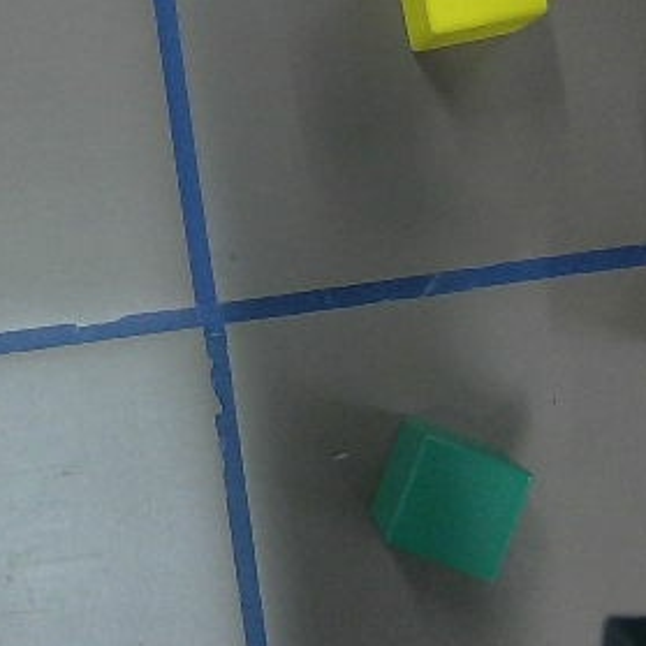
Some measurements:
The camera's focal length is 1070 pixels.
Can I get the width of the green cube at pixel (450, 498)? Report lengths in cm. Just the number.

5.8

